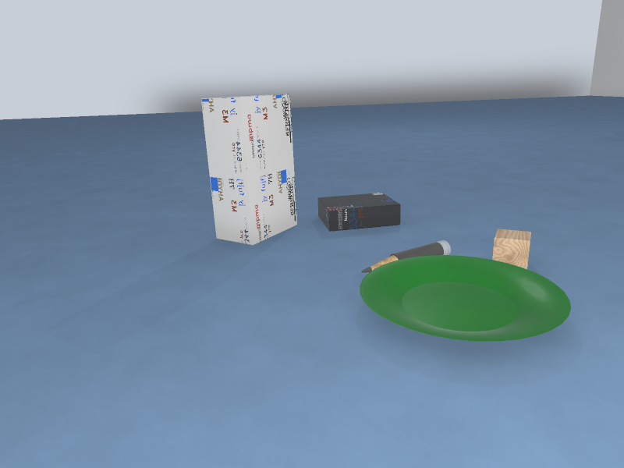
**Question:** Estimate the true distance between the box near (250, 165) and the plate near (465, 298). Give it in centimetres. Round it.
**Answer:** about 29cm

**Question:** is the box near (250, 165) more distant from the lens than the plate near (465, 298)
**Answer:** yep

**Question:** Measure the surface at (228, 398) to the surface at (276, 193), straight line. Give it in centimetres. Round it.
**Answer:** about 35cm

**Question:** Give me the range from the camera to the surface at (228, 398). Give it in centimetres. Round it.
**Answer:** about 29cm

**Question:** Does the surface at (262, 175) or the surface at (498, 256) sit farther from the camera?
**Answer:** the surface at (262, 175)

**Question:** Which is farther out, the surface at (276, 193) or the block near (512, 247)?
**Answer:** the surface at (276, 193)

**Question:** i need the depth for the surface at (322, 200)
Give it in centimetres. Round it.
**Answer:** about 66cm

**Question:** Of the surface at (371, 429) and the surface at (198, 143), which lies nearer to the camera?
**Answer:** the surface at (371, 429)

